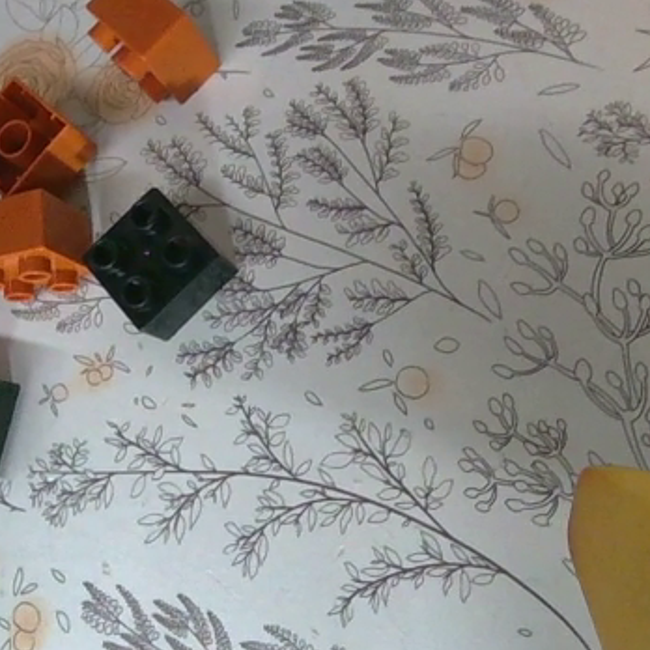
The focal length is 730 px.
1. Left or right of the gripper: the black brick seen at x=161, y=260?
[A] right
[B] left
B
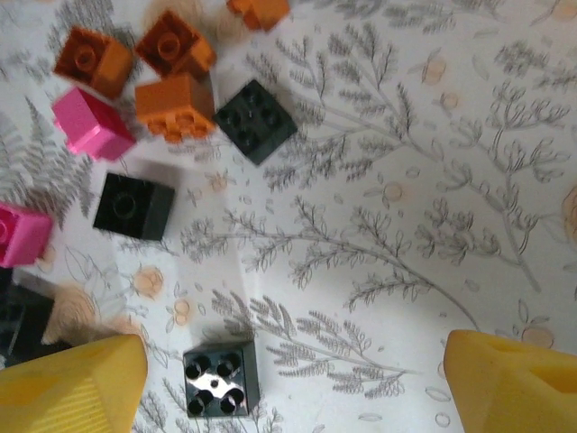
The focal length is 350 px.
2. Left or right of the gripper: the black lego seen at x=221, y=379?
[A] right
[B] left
B
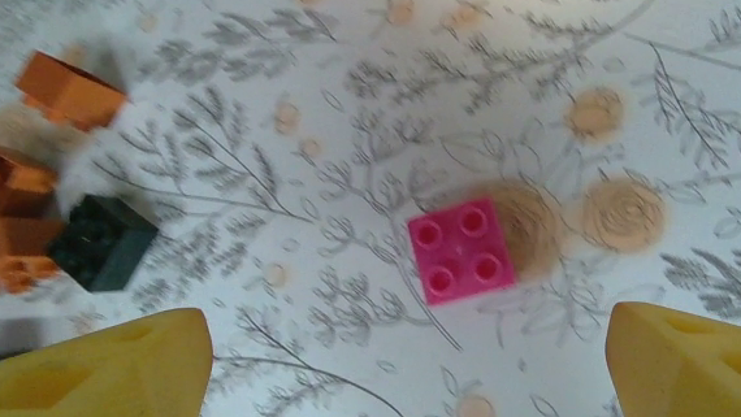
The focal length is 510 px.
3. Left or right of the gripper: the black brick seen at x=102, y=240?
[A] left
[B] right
A
